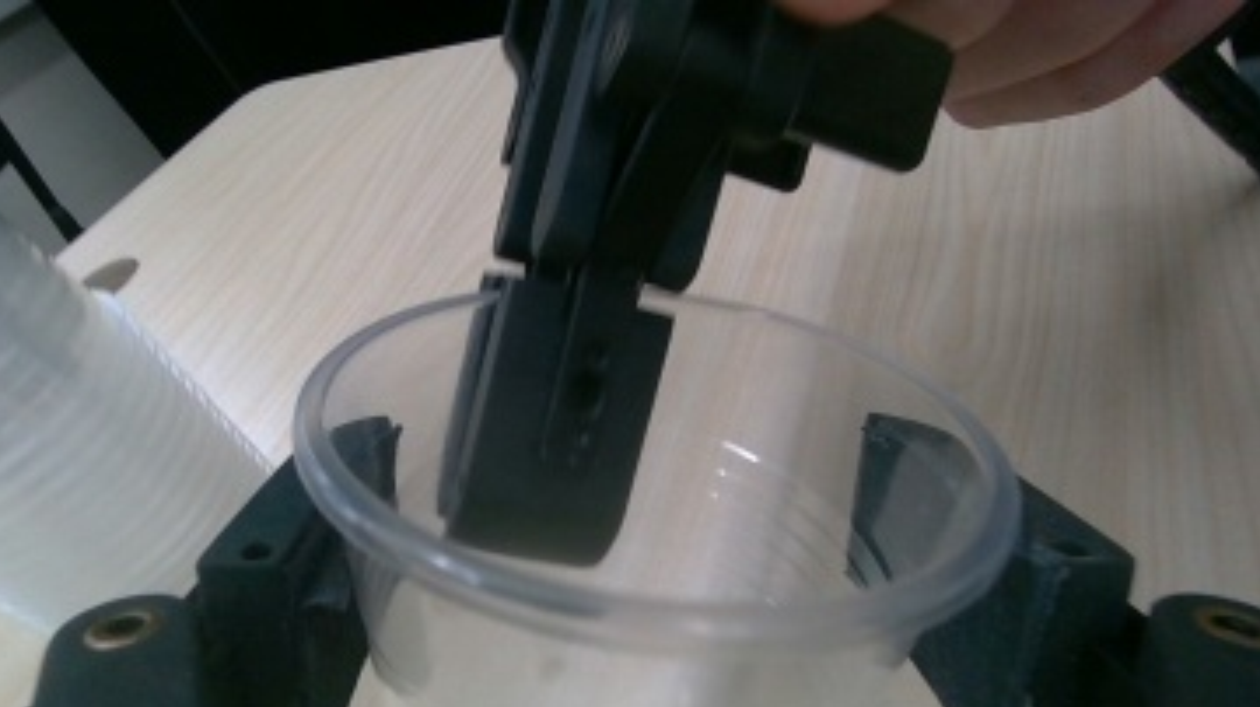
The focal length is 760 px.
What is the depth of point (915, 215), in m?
0.25
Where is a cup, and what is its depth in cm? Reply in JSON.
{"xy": [631, 694], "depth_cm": 6.3}
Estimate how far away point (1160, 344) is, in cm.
19.3
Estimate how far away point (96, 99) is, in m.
1.47
